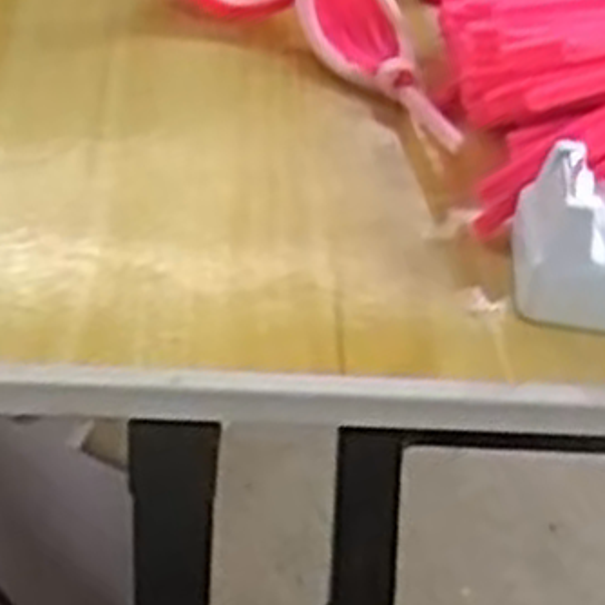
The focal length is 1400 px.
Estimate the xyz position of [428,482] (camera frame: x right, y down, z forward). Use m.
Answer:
(0.113, 0.161, 1.273)

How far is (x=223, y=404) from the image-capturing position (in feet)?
1.35

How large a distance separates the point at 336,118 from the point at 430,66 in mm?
43

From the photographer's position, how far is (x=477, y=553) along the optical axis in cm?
130.1

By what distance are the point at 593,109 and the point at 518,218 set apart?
47 millimetres

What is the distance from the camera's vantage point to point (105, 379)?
40.5 centimetres

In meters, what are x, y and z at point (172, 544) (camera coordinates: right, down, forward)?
(-0.048, 0.090, 0.532)

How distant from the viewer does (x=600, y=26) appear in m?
0.45

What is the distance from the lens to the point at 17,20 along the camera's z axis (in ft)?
1.71

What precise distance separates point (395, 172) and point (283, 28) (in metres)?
0.09

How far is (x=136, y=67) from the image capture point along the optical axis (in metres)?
0.54

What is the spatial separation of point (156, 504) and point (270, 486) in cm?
75.2

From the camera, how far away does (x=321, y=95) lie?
0.52 meters

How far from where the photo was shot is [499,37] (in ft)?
1.52

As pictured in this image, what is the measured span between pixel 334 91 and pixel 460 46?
0.05m

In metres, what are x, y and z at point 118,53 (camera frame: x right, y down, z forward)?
(-0.071, -0.096, 0.537)

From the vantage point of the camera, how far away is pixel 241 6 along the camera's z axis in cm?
54.8
